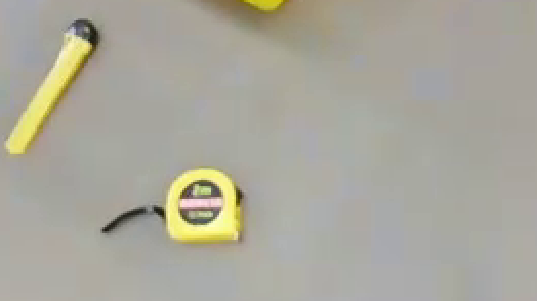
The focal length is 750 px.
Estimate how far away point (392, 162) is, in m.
0.591
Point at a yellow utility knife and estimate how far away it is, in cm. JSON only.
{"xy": [80, 37], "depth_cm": 67.6}
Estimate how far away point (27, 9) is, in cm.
72.5
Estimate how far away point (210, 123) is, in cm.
63.6
